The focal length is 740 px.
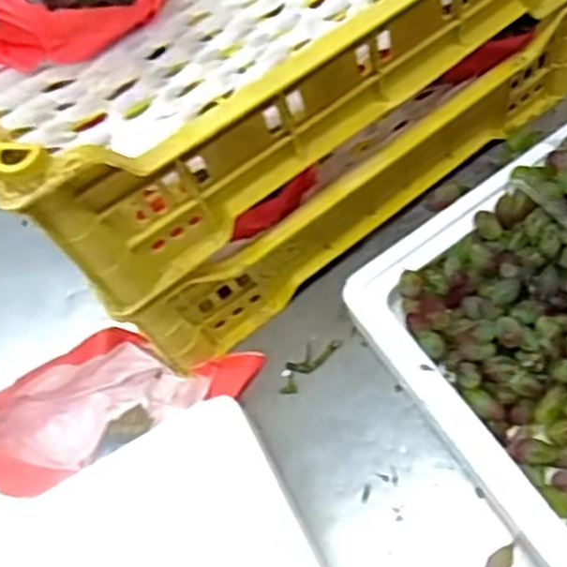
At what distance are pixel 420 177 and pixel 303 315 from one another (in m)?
0.160

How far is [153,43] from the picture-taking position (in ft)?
1.764

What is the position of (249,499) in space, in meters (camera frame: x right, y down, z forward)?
(-0.020, 0.153, 0.562)

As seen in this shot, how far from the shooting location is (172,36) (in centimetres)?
53.9

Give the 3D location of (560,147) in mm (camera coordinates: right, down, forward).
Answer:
(235, -115, 590)

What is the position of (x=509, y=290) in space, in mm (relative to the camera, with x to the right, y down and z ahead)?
(174, 6, 549)

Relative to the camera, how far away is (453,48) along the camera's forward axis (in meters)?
0.510

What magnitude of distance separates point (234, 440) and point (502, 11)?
376 millimetres

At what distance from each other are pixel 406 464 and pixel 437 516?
1.72 inches

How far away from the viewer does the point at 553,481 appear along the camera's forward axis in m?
0.514

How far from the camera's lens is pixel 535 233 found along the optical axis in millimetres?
553

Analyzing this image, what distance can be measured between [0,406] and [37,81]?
0.250 meters

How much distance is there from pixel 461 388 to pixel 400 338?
0.192 ft

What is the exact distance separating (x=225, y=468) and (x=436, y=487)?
0.156 meters

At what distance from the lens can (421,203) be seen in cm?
64.5

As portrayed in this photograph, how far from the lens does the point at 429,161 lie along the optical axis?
2.108ft

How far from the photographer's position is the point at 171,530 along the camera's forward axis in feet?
1.847

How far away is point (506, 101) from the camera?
63.1 cm
